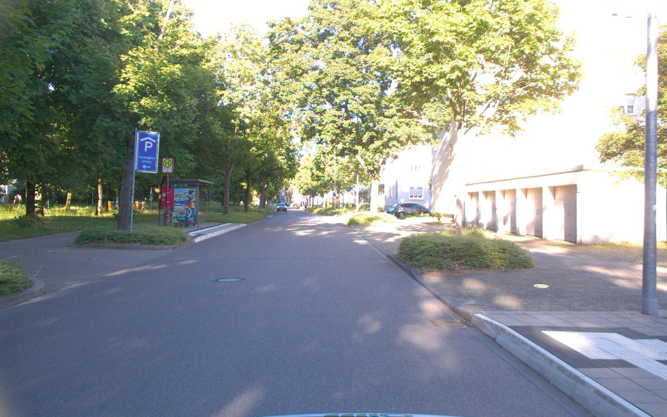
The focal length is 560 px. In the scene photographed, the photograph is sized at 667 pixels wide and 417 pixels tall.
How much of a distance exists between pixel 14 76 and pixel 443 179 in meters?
40.3

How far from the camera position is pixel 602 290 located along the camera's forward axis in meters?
9.95

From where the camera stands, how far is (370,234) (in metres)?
27.3

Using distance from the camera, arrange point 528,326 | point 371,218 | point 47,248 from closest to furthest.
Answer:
1. point 528,326
2. point 47,248
3. point 371,218

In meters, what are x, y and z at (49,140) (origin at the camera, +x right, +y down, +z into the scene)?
(-10.82, -2.31, 20.97)

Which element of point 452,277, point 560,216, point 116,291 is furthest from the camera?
point 560,216

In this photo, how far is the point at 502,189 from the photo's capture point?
26.8m

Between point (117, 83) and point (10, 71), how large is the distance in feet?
36.2

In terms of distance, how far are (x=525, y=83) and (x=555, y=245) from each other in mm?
5835

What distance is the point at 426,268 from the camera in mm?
12722

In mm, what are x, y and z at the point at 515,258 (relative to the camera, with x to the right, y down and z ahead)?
(4049, 1176, 12884)

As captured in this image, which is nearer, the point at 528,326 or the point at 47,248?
the point at 528,326

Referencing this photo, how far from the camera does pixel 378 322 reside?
7.92 m

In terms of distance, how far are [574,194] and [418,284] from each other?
10.6 meters

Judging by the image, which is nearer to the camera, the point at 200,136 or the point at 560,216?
the point at 560,216

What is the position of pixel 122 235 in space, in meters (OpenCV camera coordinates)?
(-7.09, 0.95, 18.40)

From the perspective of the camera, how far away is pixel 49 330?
7581mm

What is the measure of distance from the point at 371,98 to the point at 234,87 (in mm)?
10224

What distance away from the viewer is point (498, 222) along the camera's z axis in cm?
2694

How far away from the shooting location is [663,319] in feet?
25.0

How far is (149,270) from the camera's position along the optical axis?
45.6 ft

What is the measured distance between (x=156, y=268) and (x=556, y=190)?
14.3m
